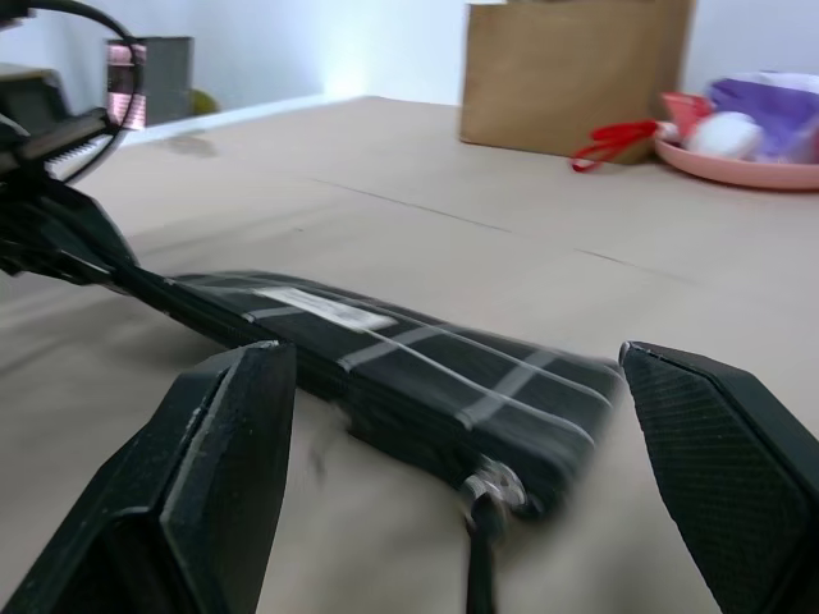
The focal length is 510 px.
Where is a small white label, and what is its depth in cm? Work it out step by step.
Location: (353, 319)
Opposite edges: (255, 289), (382, 327)
Size in the image = √((382 - 255)² + (327 - 289)²) = 133 px
Actual size ≈ 5.7 cm
Distance from the camera = focal length × actual size / size in the image = 510 × 5.7 / 133 = 21.9 cm
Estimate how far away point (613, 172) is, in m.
0.495
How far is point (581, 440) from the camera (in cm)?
14.2
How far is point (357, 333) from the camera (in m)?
0.191
